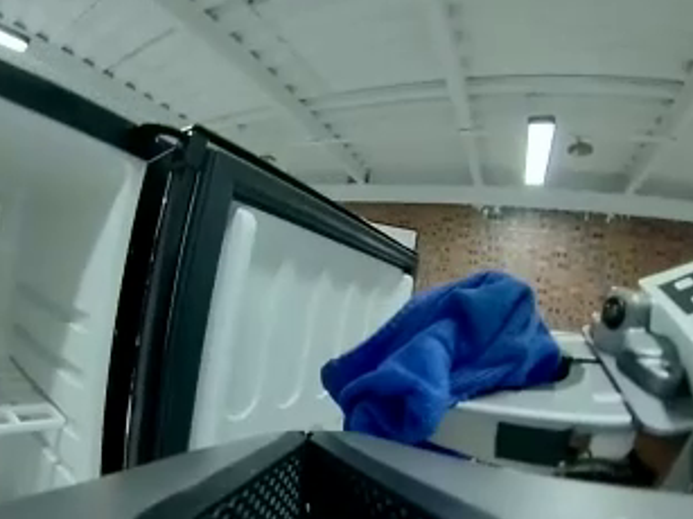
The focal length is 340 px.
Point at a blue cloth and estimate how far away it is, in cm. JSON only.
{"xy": [475, 337], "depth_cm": 13.7}
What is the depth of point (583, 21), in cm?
140.4
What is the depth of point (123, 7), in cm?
202.0
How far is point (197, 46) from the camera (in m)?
2.429
